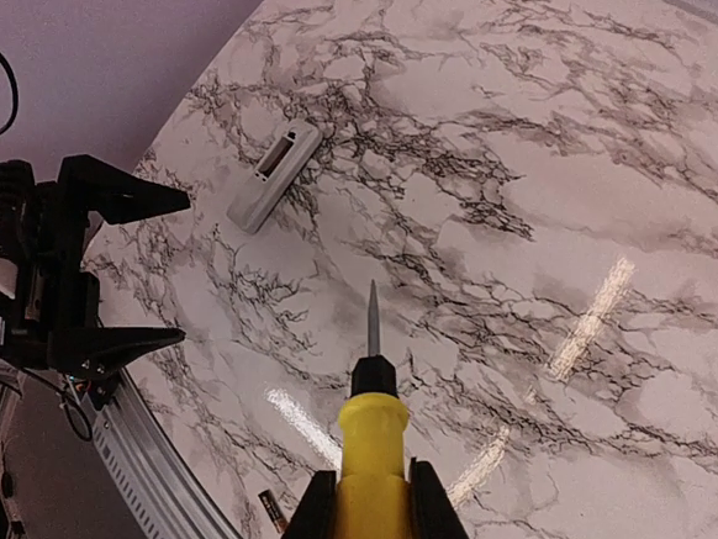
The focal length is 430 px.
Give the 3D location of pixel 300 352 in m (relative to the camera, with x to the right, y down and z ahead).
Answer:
(-0.053, 0.075, 0.380)

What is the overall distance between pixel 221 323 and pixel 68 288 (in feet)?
0.701

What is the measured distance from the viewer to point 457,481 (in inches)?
11.50

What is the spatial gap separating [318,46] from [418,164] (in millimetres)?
241

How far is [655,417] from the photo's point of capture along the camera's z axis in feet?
0.795

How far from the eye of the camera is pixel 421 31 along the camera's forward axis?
425 millimetres

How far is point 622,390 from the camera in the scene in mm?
259

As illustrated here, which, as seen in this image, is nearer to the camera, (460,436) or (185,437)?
(460,436)

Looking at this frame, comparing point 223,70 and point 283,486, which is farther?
point 223,70

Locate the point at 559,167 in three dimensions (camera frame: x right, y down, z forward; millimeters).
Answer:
(168, -86, 323)

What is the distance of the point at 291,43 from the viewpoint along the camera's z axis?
51.3 centimetres

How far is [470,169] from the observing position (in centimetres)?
35.7

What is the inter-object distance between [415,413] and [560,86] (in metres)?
0.317

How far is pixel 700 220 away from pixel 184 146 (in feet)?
1.988

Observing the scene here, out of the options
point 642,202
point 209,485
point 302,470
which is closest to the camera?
point 642,202

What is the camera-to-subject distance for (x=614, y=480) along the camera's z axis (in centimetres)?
24.3

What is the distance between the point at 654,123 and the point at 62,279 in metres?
0.464

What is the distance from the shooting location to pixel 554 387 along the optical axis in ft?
0.926

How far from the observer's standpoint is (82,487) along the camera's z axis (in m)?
0.474

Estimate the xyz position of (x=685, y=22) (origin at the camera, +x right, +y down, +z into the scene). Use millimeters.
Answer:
(334, -253, 294)

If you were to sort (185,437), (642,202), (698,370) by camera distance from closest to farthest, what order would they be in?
(698,370) < (642,202) < (185,437)

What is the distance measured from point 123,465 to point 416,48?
1.994ft

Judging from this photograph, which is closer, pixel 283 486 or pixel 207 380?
pixel 283 486
